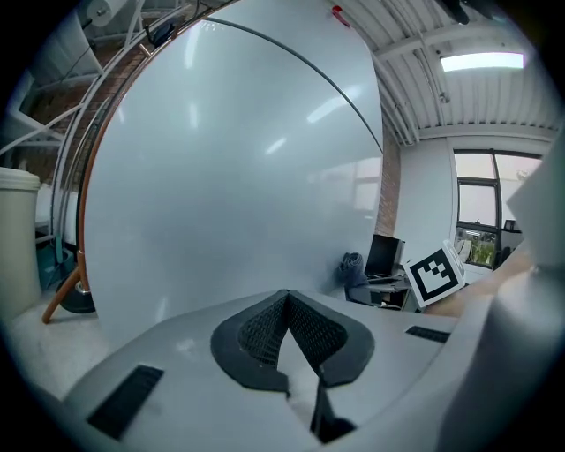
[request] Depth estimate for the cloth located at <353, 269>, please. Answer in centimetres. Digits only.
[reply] 23.2
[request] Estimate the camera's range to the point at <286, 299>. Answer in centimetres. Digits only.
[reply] 9.8
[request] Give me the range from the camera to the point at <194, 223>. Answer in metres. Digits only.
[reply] 0.099
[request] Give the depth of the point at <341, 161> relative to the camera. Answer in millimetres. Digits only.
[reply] 199
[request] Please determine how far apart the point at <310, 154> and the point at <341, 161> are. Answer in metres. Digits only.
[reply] 0.074
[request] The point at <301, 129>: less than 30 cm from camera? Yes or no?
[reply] yes
